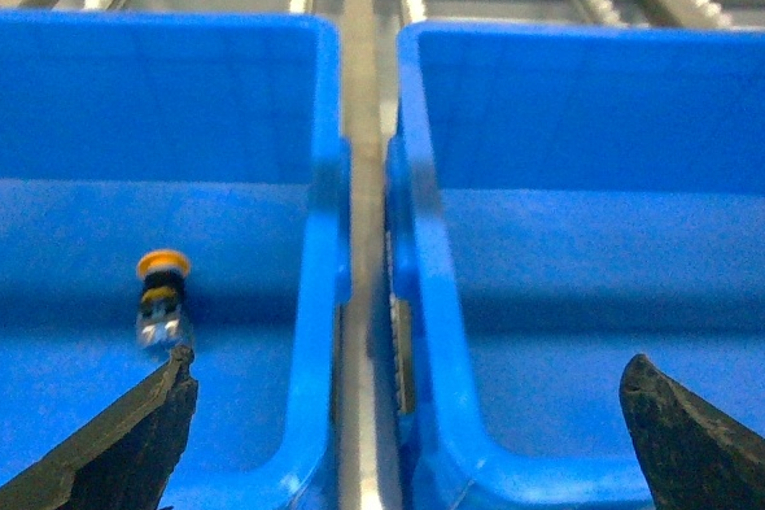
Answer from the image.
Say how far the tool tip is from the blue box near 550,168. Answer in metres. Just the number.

0.42

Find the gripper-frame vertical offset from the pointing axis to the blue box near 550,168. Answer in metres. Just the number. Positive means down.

0.10

